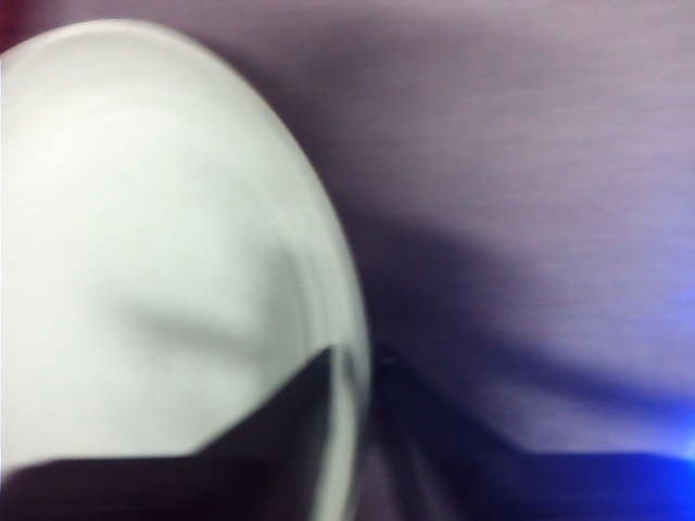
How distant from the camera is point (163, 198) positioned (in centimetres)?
15.7

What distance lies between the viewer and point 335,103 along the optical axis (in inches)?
5.83

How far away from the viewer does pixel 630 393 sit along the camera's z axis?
120 mm

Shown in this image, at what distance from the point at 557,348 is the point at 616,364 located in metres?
0.013

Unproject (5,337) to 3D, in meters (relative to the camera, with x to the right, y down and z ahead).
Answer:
(-0.134, 0.029, 0.190)

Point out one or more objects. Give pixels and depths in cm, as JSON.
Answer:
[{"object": "plate", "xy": [163, 250], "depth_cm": 15.9}]

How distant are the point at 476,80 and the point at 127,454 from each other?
0.532 ft

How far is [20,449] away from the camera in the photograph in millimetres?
189

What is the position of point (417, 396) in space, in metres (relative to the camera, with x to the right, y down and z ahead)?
(0.013, 0.029, 0.104)

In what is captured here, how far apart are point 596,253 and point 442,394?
5.3cm

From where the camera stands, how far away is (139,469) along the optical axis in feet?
0.194

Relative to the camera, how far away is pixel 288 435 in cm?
8.7

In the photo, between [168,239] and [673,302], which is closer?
[673,302]

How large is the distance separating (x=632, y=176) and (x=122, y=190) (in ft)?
0.493

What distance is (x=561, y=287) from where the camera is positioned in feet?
0.412

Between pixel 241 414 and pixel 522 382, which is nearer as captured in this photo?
pixel 241 414

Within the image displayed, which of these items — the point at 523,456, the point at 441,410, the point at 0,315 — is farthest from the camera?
the point at 0,315

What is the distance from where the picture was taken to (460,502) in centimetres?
8.0
